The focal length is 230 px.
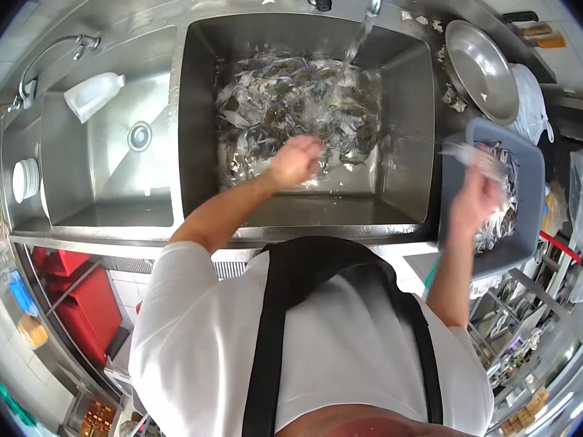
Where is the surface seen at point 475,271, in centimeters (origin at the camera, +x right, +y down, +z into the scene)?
(55.6, 15.9, 49.4)

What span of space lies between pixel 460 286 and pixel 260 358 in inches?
13.65

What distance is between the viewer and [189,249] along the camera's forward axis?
0.309m

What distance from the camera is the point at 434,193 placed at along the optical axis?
0.486 m

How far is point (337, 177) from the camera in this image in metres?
0.792

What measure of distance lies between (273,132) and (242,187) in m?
0.353

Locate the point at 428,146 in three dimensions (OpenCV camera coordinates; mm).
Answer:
(360, -191, 489)

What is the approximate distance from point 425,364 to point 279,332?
0.152 m

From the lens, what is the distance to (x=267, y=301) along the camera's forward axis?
8.56 inches

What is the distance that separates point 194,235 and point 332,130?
0.554 metres

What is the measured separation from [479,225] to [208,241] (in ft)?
1.537

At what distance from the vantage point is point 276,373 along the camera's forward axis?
0.147 metres

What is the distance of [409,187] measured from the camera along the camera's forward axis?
61.0 centimetres

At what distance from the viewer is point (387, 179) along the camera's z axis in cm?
73.5

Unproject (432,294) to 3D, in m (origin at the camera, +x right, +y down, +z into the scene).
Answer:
(0.268, 0.145, 0.349)

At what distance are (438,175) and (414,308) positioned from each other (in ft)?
1.273

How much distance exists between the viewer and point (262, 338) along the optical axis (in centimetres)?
17.7

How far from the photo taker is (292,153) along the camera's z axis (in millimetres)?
475
